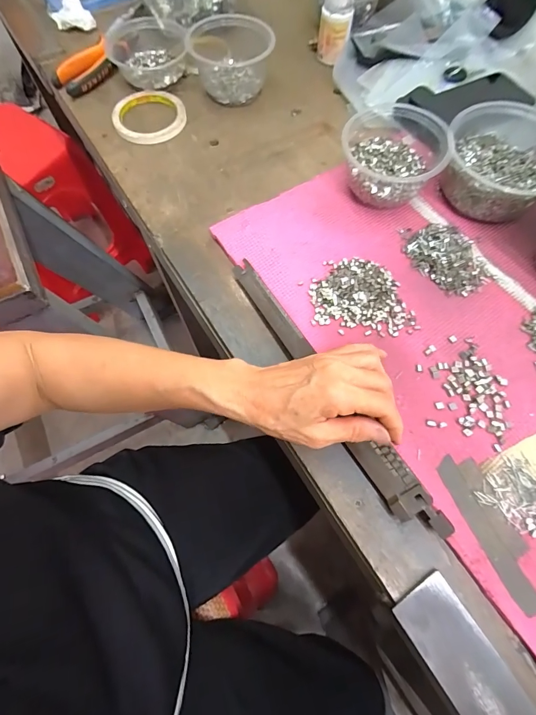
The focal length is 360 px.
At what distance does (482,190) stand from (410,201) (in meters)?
0.07

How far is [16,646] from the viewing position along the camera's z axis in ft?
0.65

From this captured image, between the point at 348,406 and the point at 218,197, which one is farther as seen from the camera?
the point at 218,197

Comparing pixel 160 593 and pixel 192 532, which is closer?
pixel 160 593

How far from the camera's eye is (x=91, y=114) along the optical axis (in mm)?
503

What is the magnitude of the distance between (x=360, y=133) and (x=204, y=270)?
0.799 feet

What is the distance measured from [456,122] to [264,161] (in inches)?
8.98

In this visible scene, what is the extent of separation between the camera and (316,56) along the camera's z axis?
551 mm

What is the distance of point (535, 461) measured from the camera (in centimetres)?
31.5

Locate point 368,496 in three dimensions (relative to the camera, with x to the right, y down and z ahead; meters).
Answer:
(0.089, 0.123, 0.316)

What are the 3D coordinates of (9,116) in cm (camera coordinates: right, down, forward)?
(-62.3, -58.1, 85.9)

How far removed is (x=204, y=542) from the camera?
0.45 m

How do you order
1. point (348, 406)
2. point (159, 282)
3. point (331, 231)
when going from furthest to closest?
point (159, 282)
point (331, 231)
point (348, 406)

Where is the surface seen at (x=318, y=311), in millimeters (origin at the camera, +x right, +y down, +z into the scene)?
(53, -48, 370)

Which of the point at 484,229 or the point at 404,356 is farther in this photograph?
the point at 484,229

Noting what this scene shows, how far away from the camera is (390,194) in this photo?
40.0 cm

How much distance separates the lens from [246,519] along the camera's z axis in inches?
18.45

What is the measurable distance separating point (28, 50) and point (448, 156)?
0.63m

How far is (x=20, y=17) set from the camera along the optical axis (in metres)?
0.57

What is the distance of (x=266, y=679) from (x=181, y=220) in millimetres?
581

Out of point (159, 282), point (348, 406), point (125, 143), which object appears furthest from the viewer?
point (159, 282)

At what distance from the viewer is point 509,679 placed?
261mm

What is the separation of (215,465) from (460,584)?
0.32 meters
